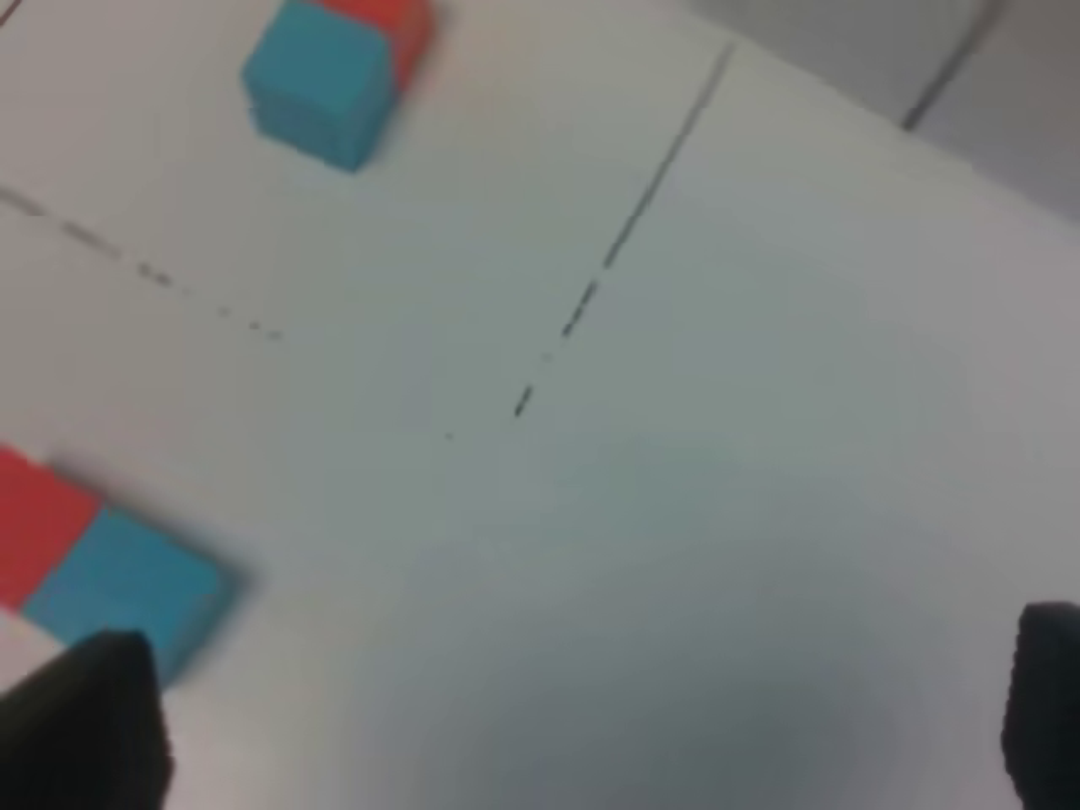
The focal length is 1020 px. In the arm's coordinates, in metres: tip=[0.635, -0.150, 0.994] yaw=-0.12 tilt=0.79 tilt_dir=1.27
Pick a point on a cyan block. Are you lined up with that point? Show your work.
Cyan block: at (127, 584)
Going straight down, the gripper lands at: (397, 765)
Offset right in the picture: about -0.085 m
Offset up in the picture: about 0.049 m
Picture right, in the arm's axes = (cos(yaw), sin(yaw)) = (cos(-0.12), sin(-0.12)) = (0.993, -0.120)
Picture up, in the arm's axes = (-sin(yaw), cos(yaw)) = (0.120, 0.993)
Move = offset right * picture right + offset up * picture up = -0.085 * (0.993, -0.120) + 0.049 * (0.120, 0.993) = (-0.079, 0.059) m
New position = tip + move = (0.635, -0.150) + (-0.079, 0.059) = (0.556, -0.091) m
Length of the move = sqrt((-0.079)^2 + 0.059^2) = 0.099 m
Lined up (within 0.02 m)? 0.099 >= 0.02, so no
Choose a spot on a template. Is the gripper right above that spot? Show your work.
Template: at (319, 78)
Going straight down, the gripper lands at: (397, 765)
Offset right in the picture: about -0.042 m
Offset up in the picture: about 0.236 m
Picture right, in the arm's axes = (cos(yaw), sin(yaw)) = (cos(-0.12), sin(-0.12)) = (0.993, -0.120)
Picture up, in the arm's axes = (-sin(yaw), cos(yaw)) = (0.120, 0.993)
Move = offset right * picture right + offset up * picture up = -0.042 * (0.993, -0.120) + 0.236 * (0.120, 0.993) = (-0.013, 0.239) m
New position = tip + move = (0.635, -0.150) + (-0.013, 0.239) = (0.622, 0.089) m
Length of the move = sqrt((-0.013)^2 + 0.239^2) = 0.239 m
Lined up (within 0.02 m)? 0.239 >= 0.02, so no
